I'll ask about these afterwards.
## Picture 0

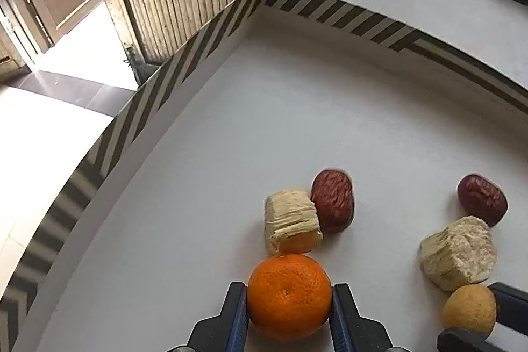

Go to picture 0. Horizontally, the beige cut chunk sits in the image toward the right.
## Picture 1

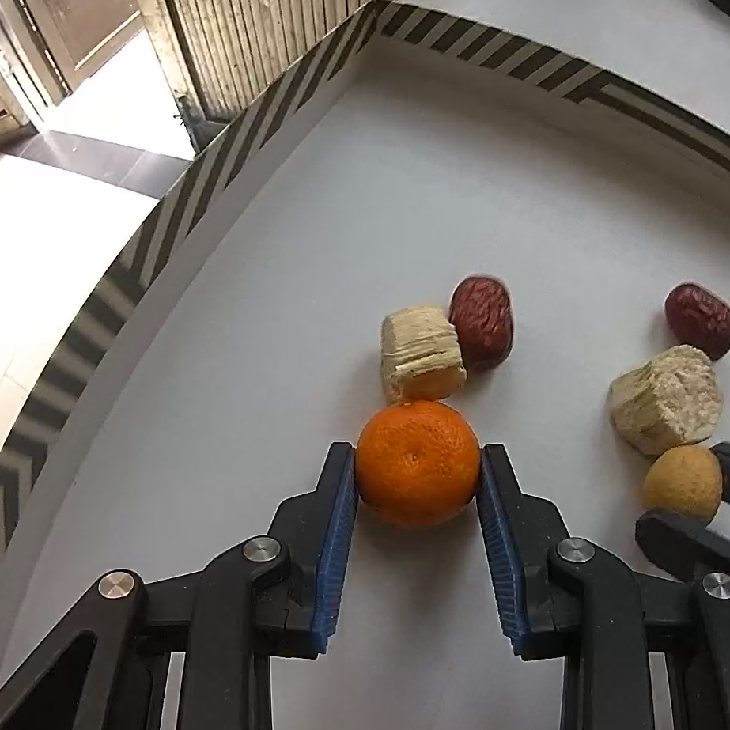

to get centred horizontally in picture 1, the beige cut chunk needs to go left.
